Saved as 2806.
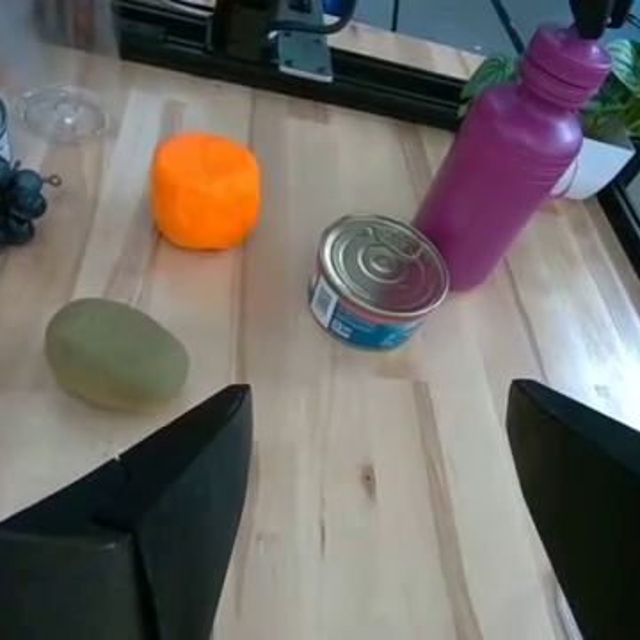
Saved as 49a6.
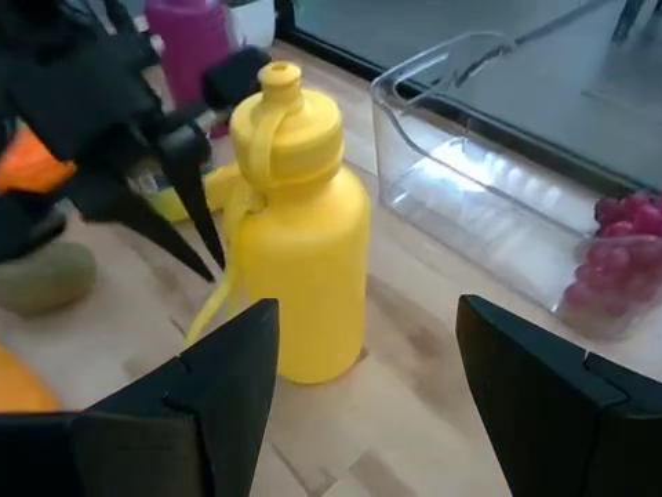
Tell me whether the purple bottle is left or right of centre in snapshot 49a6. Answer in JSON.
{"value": "left"}
